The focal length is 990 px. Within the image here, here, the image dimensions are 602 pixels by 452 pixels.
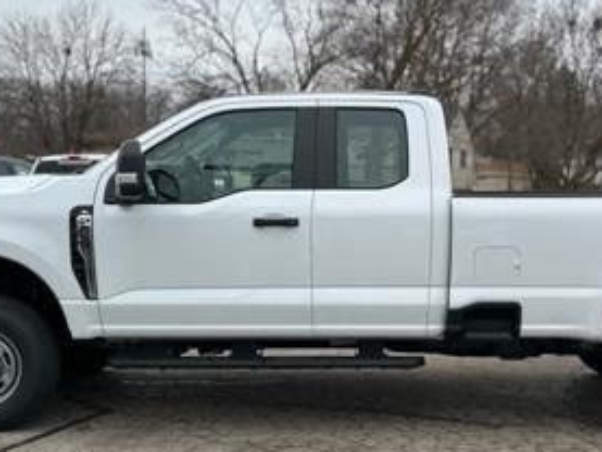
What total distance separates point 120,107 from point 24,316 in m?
53.5

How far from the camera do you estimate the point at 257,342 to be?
599 centimetres

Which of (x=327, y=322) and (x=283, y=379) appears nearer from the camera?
(x=327, y=322)

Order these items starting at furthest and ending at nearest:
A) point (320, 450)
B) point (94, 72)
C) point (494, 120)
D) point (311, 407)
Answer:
point (94, 72), point (494, 120), point (311, 407), point (320, 450)

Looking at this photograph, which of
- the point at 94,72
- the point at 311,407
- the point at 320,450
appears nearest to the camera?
the point at 320,450

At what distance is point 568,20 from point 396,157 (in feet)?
145

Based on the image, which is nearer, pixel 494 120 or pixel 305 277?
pixel 305 277

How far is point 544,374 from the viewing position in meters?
7.87

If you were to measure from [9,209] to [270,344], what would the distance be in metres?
1.73

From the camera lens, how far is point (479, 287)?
5796mm

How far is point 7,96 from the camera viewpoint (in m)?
60.3

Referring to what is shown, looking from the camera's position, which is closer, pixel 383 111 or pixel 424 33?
pixel 383 111

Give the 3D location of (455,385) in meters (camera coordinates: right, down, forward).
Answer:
(1.18, 1.22, 7.45)

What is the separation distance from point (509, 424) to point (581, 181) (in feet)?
128

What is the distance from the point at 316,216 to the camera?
5834mm

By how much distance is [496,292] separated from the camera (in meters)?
5.79

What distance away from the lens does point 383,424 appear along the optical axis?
6226 millimetres

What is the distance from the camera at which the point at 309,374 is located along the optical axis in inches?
308

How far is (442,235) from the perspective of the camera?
5777 millimetres

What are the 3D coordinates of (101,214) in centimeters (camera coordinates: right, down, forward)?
(-116, -7, 593)

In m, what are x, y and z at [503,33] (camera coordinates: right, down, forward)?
(9.45, -8.96, 45.91)

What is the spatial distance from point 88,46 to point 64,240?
181 ft

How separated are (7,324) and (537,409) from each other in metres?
3.49
